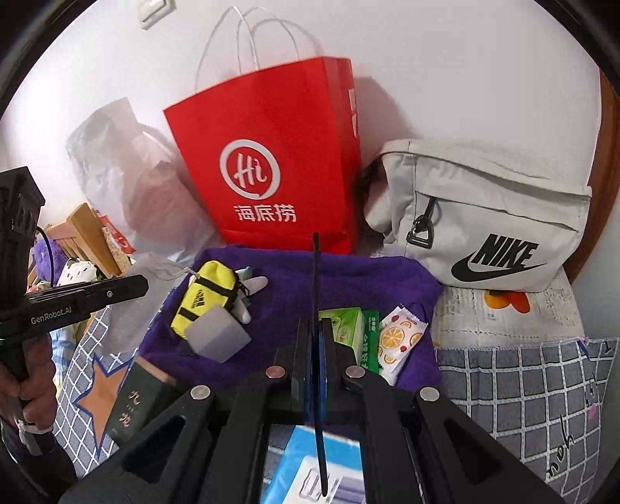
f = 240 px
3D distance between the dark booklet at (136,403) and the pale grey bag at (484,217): 43.7 cm
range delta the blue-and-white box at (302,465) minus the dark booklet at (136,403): -3.7 cm
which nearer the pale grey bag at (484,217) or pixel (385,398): pixel (385,398)
